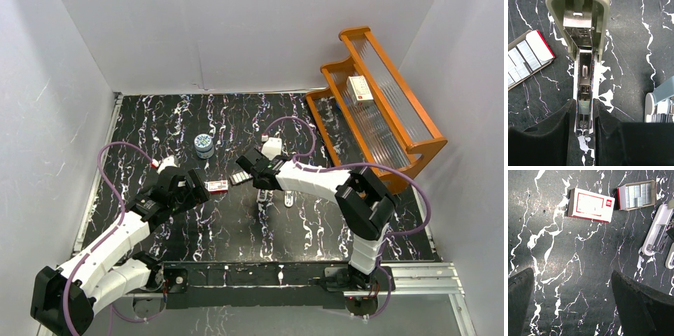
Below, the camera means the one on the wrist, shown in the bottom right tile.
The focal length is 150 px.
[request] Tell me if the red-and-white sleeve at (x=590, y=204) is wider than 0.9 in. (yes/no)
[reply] yes
